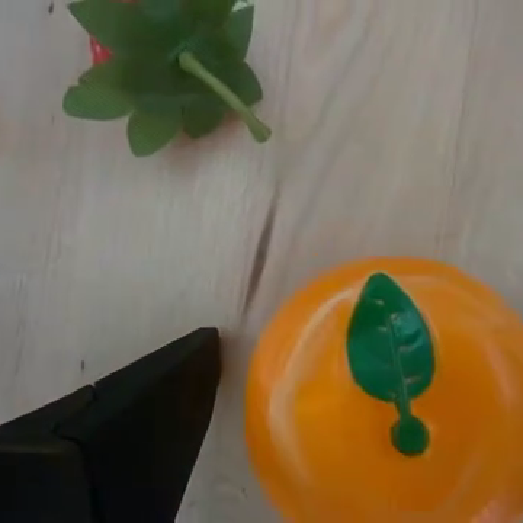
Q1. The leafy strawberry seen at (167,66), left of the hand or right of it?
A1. left

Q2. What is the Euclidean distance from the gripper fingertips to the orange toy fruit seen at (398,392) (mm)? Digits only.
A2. 31

